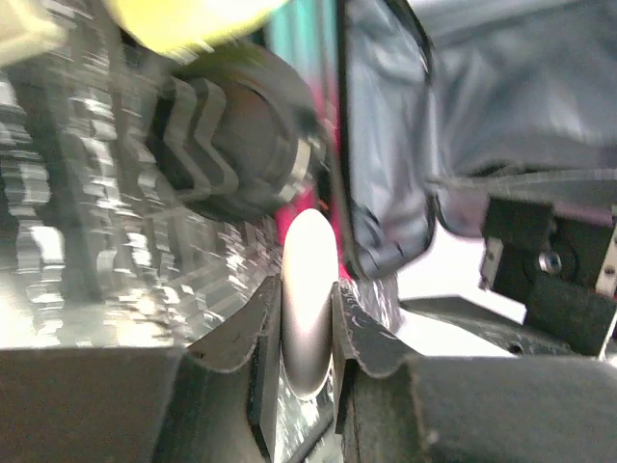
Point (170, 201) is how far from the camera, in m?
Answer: I'd estimate 0.351m.
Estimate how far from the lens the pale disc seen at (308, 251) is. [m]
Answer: Its depth is about 0.137m.
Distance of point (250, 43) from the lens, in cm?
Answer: About 29.8cm from the camera.
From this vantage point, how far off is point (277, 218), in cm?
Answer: Roughly 48.7cm from the viewpoint.
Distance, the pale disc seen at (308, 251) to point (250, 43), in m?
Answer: About 0.231m apart.
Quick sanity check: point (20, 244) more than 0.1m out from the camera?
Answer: Yes.
